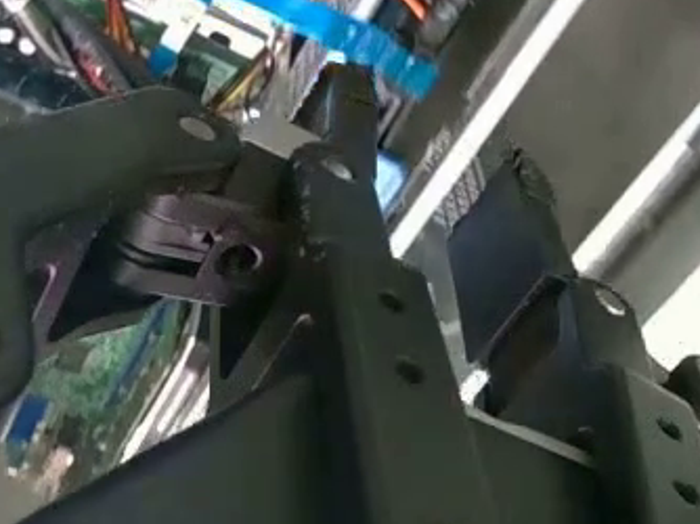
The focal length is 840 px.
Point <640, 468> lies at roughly 8 cm from the camera.
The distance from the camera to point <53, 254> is 8 cm.
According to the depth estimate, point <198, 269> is 11 cm from the camera.
